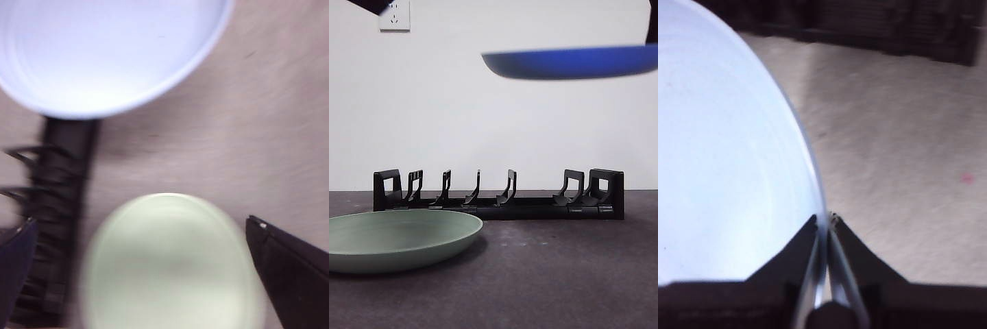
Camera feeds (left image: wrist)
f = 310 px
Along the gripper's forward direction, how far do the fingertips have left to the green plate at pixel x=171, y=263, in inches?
7.0 inches
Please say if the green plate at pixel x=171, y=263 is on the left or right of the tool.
right
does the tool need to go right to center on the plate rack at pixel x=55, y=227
no
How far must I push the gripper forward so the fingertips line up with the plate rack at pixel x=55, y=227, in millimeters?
269 millimeters
